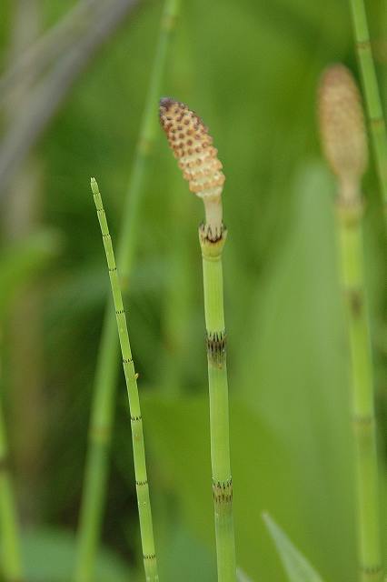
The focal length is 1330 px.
(1) Please determine how far apart the horsetail plant @ (211, 244) and the second horsetail cone @ (196, 159) are. (in meters)
Solution: Around 0.016 m.
(2) depth from camera for the horsetail plant @ (211, 244)
(in meters)
Solution: Its depth is about 0.248 m.
(3) Give me the depth of the second horsetail cone @ (196, 159). (in meters)
Solution: Somewhere near 0.246 m.
